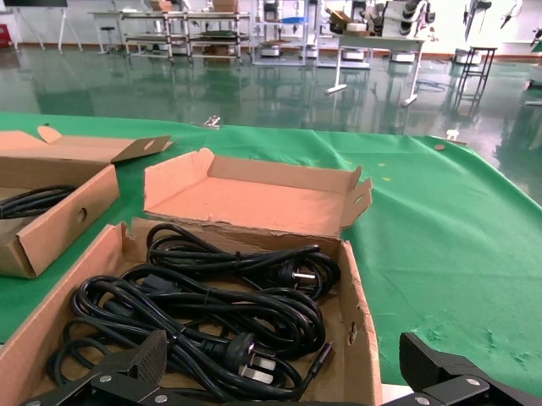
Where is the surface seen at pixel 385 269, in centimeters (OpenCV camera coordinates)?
(12.4, 7.1, 36.3)

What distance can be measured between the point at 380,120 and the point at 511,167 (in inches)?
42.33

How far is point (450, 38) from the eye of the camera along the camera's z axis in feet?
14.360

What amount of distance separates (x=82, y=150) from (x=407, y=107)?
310.7cm

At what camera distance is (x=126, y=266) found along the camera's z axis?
0.353 metres

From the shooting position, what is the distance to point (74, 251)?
0.382 metres

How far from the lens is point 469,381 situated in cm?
9.6

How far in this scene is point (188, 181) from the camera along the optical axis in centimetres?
48.7

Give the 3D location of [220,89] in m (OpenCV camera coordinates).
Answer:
(-0.572, -1.271, 3.632)

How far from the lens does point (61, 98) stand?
3343mm

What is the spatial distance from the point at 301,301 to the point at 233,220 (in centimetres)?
15.7

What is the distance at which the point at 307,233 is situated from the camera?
34.2 centimetres

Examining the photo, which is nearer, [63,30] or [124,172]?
[124,172]

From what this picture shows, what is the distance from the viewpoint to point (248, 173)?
527 millimetres

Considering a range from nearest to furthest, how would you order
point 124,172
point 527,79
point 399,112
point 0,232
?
point 0,232
point 124,172
point 399,112
point 527,79

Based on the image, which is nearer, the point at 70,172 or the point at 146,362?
the point at 146,362

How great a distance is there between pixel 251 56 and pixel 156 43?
1455 millimetres

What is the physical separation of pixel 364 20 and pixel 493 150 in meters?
1.832

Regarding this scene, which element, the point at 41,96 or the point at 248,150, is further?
the point at 41,96

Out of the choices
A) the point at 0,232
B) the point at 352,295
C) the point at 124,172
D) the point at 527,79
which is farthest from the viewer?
the point at 527,79

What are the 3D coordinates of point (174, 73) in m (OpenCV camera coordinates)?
(-1.254, -1.691, 4.231)

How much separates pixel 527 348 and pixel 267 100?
3.266 metres

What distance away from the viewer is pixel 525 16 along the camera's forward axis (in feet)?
13.795
